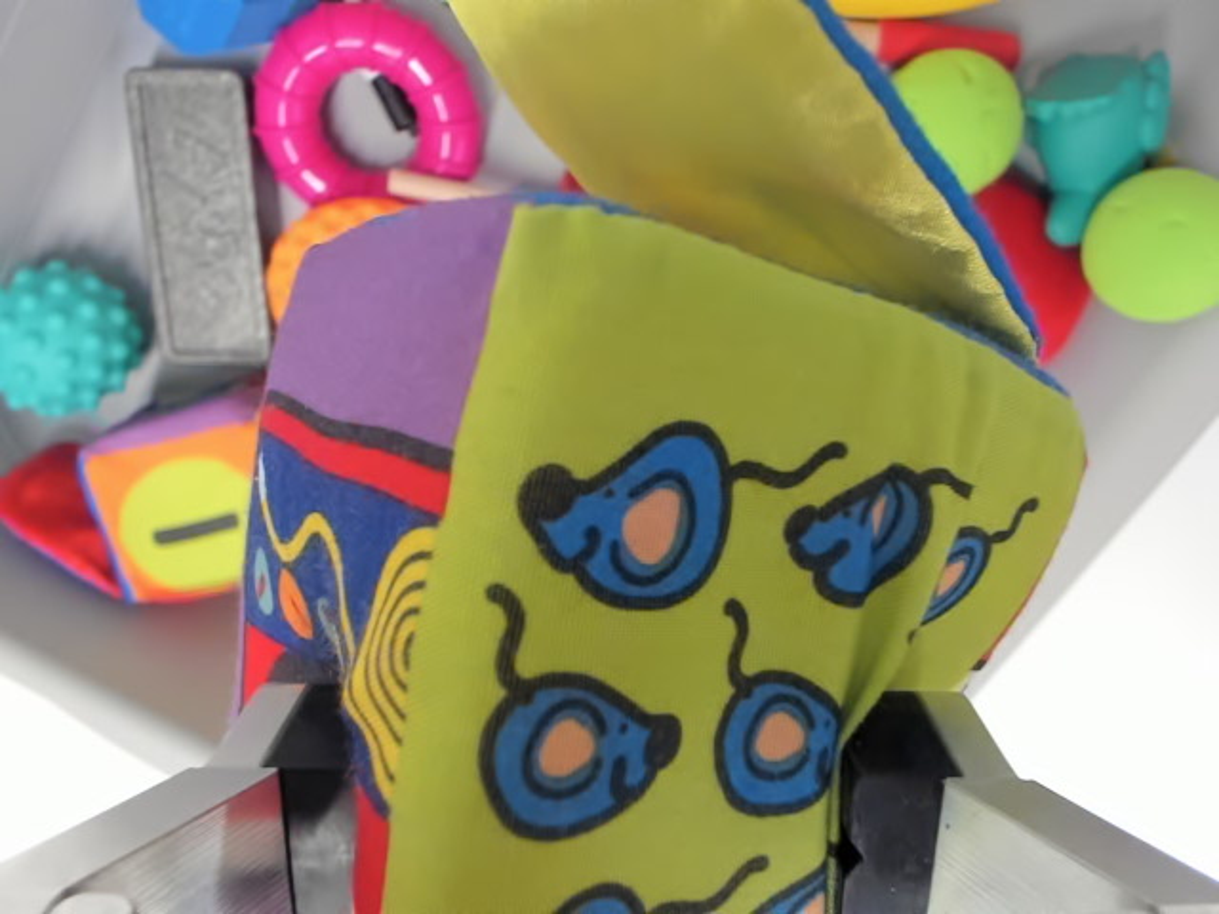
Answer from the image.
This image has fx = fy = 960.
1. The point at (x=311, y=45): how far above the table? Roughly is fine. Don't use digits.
Two centimetres.
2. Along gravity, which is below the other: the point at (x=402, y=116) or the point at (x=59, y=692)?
The point at (x=402, y=116).
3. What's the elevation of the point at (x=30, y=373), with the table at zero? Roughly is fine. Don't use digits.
Four centimetres.
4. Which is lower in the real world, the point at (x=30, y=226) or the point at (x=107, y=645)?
The point at (x=30, y=226).
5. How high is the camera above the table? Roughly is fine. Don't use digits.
Forty-five centimetres.
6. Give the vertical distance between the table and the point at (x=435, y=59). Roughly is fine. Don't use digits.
Two centimetres.
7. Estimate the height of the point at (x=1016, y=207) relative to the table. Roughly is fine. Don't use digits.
Two centimetres.
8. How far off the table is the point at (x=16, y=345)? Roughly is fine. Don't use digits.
Four centimetres.
